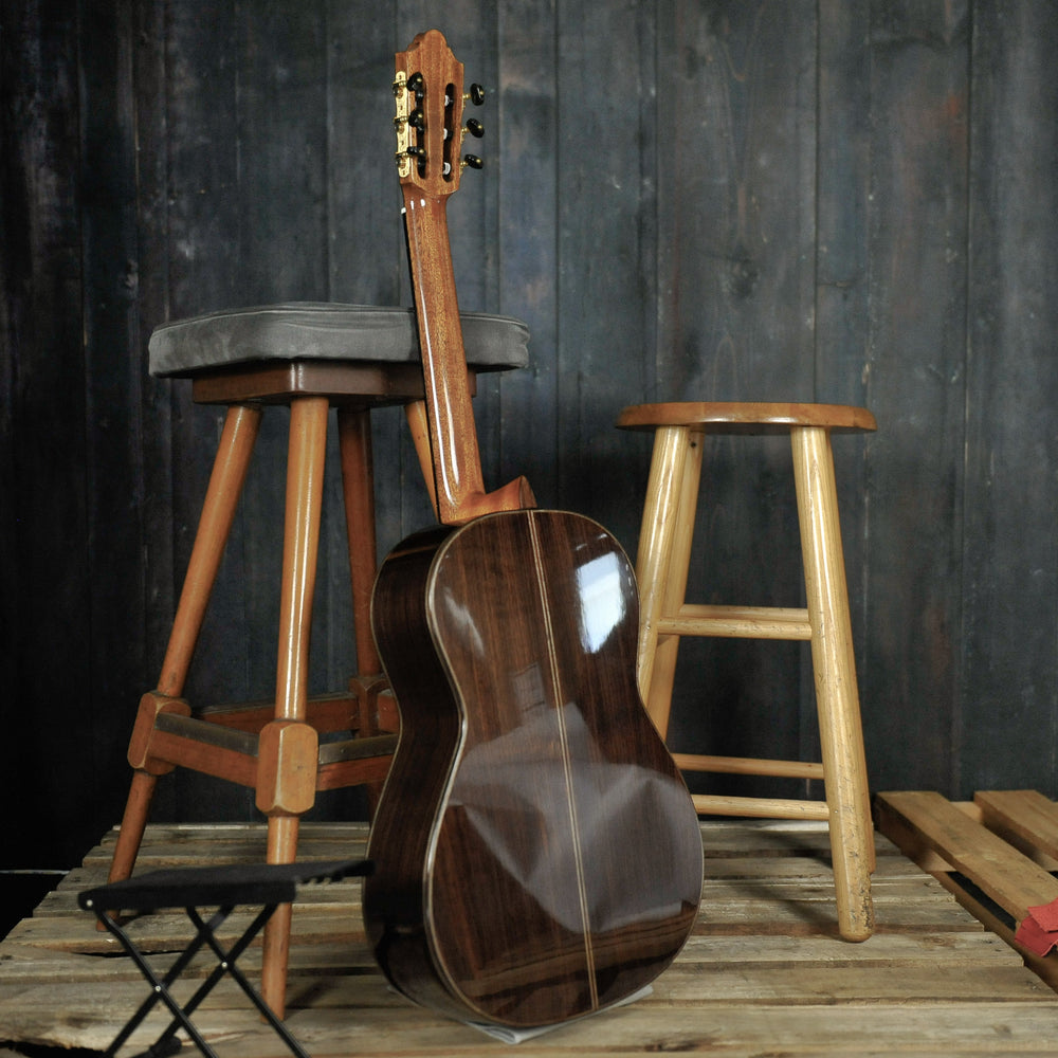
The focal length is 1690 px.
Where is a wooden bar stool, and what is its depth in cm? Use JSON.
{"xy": [289, 722], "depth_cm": 170.4}
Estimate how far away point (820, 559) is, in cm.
192.8
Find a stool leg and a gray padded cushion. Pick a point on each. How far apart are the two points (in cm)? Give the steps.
Stool leg: pixel (291, 676), depth ≈ 173.0 cm
Gray padded cushion: pixel (323, 336), depth ≈ 172.1 cm
Difference across the image ≈ 34.9 cm
Depth difference = 173.0 - 172.1 = 0.9 cm
Total distance = √(difference across the image² + depth difference²) = √(34.9² + 0.9²) = 34.9 cm
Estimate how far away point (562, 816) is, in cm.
162.2
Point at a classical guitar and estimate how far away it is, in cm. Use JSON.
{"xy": [512, 697], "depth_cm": 163.1}
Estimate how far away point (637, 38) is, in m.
2.374
